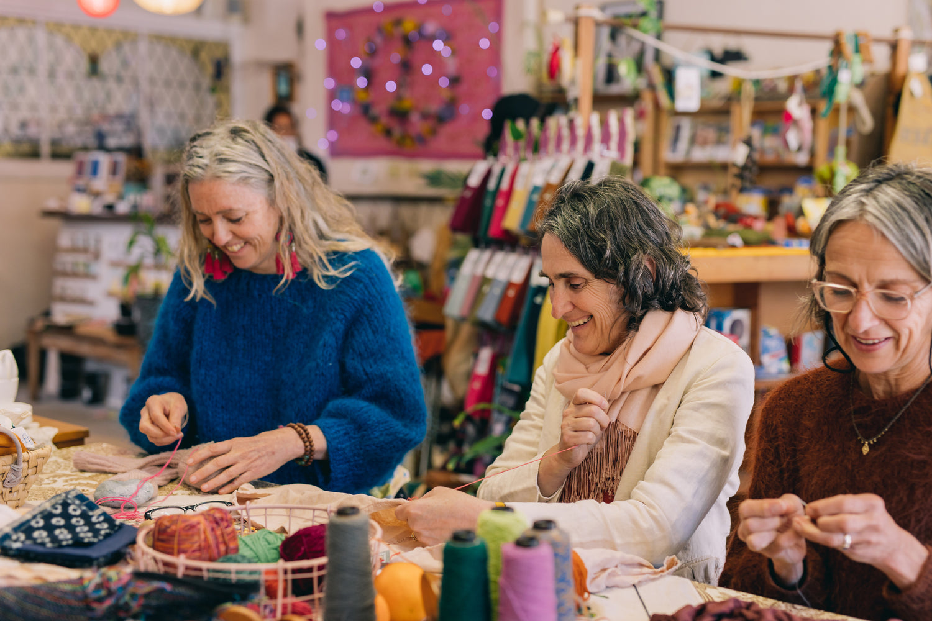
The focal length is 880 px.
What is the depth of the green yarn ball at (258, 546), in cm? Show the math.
Edge pixels: (238, 537), (284, 537)
Real size ≈ 7.0 cm
Size in pixels = 284 - 238 = 46 px
Depth = focal length × real size / size in pixels = 880 × 7.0 / 46 = 133.9 cm
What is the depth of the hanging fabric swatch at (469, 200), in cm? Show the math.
Edge pixels: (480, 160), (462, 232)
Real size ≈ 37.2 cm
Size in pixels = √((480 - 462)² + (232 - 160)²) = 74 px
Depth = focal length × real size / size in pixels = 880 × 37.2 / 74 = 442.4 cm
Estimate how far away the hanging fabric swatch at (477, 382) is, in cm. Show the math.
Edge pixels: (489, 346), (478, 417)
Real size ≈ 35.8 cm
Size in pixels = √((489 - 478)² + (417 - 346)²) = 72 px
Depth = focal length × real size / size in pixels = 880 × 35.8 / 72 = 437.6 cm
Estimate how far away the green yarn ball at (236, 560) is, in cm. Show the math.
Edge pixels: (215, 561), (259, 561)
Real size ≈ 6.0 cm
Size in pixels = 259 - 215 = 44 px
Depth = focal length × real size / size in pixels = 880 × 6.0 / 44 = 120.0 cm
